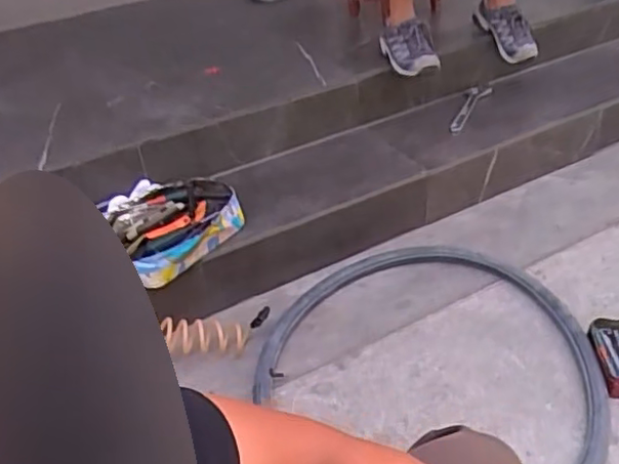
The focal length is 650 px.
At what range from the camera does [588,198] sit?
1.623 m

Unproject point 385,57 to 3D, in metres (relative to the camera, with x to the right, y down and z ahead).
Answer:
(0.210, -0.477, 1.785)

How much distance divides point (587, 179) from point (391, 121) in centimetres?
54.1

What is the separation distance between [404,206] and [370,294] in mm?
245

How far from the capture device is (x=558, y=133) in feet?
5.511

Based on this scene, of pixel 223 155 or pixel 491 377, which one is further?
pixel 223 155

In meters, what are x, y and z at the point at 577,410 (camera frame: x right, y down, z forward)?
(0.473, 0.314, 1.130)

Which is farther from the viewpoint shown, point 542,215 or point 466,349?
point 542,215

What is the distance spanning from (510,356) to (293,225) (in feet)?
1.778

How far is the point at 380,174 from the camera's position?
155.6 centimetres

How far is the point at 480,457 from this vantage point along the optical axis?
525mm

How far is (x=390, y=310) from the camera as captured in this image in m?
1.414

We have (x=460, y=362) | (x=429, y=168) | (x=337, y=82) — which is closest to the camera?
(x=460, y=362)

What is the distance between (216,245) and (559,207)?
839 millimetres

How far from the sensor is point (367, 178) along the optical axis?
1.555 m

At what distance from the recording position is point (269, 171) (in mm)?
1593

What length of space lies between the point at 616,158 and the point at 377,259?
0.781 m

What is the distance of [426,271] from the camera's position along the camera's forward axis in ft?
4.874

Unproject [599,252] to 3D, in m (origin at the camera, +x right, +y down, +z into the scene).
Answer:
(0.660, 0.047, 1.470)

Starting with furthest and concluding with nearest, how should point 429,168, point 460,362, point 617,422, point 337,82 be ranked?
1. point 337,82
2. point 429,168
3. point 460,362
4. point 617,422

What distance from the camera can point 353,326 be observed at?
4.587ft

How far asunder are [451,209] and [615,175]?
1.546 feet

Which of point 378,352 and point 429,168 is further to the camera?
point 429,168
